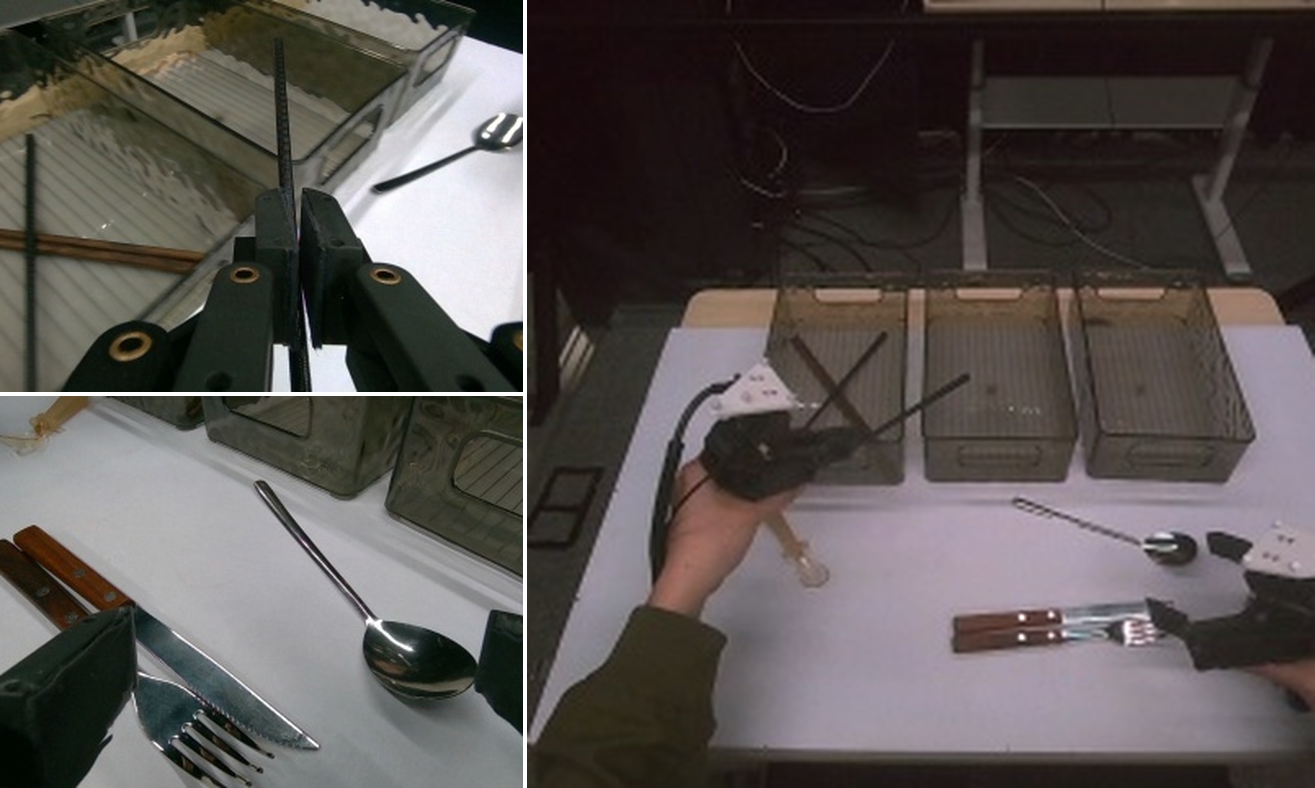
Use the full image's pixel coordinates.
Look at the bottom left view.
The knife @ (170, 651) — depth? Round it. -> 16 cm.
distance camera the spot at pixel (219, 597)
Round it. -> 18 cm.
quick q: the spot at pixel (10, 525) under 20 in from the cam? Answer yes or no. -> Yes.
